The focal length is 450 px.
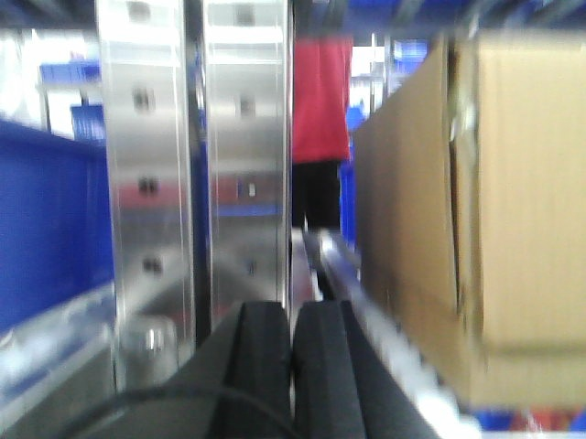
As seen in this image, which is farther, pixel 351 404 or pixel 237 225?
pixel 237 225

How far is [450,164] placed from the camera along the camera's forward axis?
27.8 cm

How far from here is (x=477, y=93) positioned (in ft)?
0.830

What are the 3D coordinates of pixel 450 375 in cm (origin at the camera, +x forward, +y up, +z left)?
(30.0, -11.6, -11.0)

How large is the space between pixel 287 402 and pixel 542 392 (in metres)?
0.257

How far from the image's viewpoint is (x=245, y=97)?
26.5cm

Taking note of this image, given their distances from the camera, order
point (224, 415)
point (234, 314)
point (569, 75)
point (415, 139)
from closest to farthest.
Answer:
point (224, 415), point (234, 314), point (569, 75), point (415, 139)

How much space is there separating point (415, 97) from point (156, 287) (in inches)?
8.44

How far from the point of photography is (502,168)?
24.8 cm

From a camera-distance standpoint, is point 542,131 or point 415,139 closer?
point 542,131

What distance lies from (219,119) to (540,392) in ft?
0.818

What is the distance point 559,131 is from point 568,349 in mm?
126

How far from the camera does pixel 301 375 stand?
0.276 ft

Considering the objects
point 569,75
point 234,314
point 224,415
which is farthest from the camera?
point 569,75

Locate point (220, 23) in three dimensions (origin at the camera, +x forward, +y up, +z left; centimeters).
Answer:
(26.0, 10.1, 3.5)

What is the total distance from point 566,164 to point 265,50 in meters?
0.178

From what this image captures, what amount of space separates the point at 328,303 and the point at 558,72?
21.4cm

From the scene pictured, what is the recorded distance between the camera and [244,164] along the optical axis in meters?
0.271

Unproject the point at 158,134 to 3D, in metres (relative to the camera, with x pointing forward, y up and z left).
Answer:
(0.262, 0.038, 0.071)

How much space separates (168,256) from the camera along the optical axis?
10.99 inches

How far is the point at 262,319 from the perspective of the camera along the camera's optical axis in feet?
0.340

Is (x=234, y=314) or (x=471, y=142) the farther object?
(x=471, y=142)

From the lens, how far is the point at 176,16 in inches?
10.02
